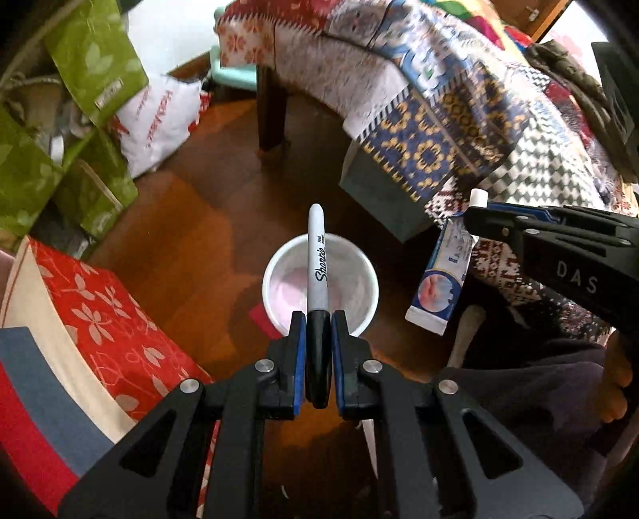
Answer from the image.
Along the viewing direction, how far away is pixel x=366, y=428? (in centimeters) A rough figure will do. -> 43 centimeters
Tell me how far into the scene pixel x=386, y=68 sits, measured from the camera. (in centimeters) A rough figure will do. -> 20 centimeters
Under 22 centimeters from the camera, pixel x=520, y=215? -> yes
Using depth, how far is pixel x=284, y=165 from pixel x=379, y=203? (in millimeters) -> 277 millimeters
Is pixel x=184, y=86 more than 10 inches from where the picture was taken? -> yes
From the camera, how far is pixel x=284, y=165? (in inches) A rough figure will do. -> 25 inches
